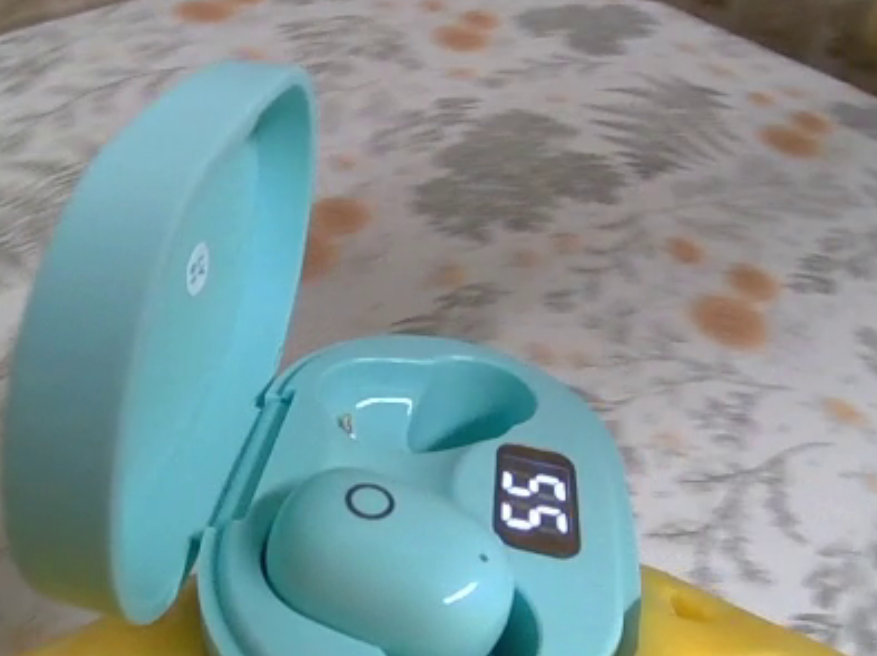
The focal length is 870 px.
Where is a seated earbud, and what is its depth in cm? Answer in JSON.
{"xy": [370, 554], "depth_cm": 6.8}
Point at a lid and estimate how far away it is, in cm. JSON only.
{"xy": [87, 510], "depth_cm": 5.4}
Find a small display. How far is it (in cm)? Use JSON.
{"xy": [537, 503], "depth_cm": 8.3}
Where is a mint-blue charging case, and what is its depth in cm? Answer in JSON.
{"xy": [161, 439], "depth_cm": 7.4}
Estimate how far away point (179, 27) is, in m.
0.579
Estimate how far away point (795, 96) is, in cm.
63.7
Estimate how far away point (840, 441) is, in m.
0.379
